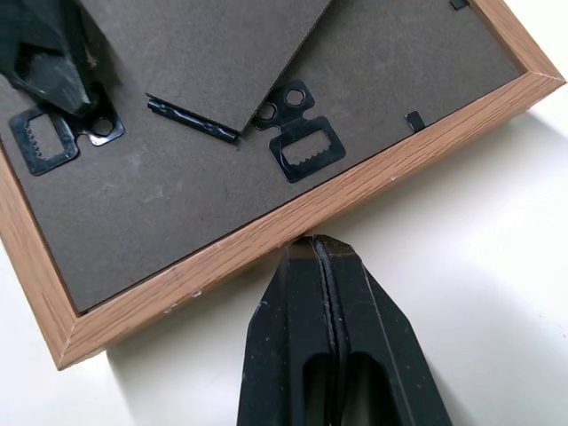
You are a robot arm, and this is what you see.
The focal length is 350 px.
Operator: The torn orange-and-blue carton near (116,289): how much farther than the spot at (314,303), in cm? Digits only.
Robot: can't see any torn orange-and-blue carton
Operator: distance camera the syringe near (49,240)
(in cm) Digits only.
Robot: no syringe in this image
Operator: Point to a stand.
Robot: (222,53)
